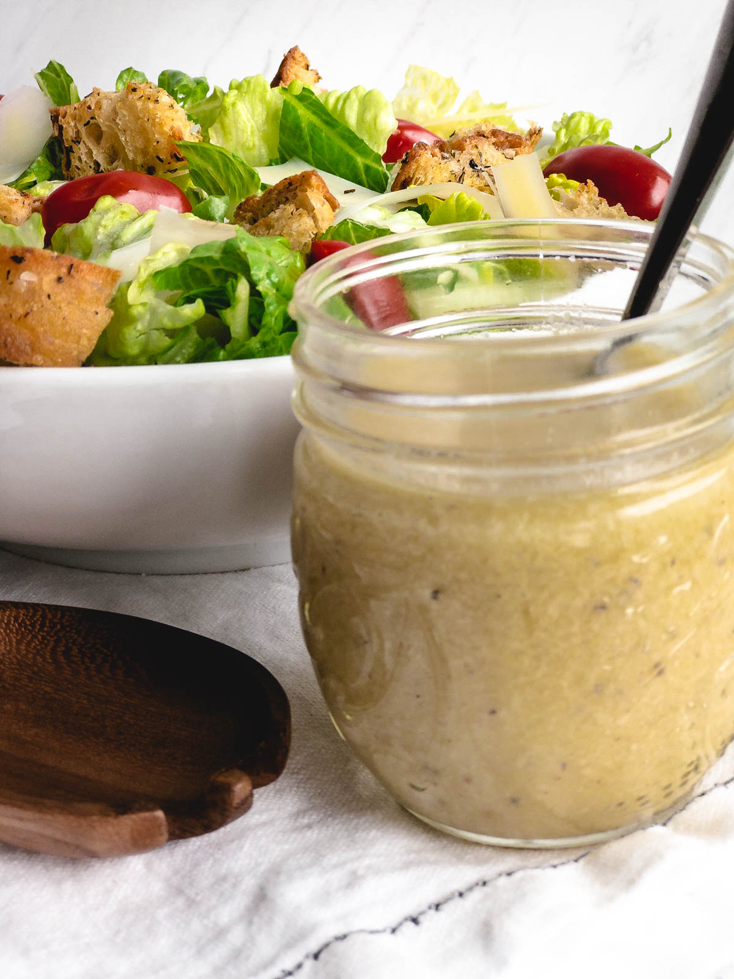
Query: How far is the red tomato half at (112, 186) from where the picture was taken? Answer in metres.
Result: 0.392 metres
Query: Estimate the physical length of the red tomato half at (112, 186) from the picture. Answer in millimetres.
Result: 32 millimetres
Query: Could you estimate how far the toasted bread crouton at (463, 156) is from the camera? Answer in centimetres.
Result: 43.3 centimetres
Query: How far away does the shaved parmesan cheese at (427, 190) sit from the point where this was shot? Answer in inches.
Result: 15.7 inches
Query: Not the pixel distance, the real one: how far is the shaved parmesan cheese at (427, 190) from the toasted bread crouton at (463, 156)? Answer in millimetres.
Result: 38 millimetres
